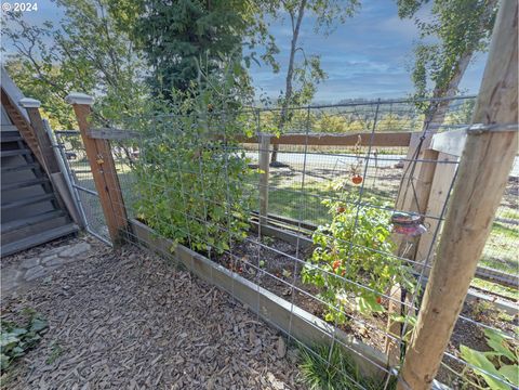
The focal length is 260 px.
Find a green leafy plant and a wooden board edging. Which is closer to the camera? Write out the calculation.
Green leafy plant: at (196, 169), depth ≈ 191.0 cm
Wooden board edging: at (266, 301), depth ≈ 167.7 cm
Compare the depths: 167.7 < 191.0
Closer to the camera: wooden board edging
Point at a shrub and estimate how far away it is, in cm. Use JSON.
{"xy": [355, 258], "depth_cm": 146.4}
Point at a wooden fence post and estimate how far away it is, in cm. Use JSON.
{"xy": [102, 169], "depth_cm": 233.3}
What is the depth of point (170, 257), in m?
2.247
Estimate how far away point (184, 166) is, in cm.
191.5
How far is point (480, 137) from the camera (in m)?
0.814
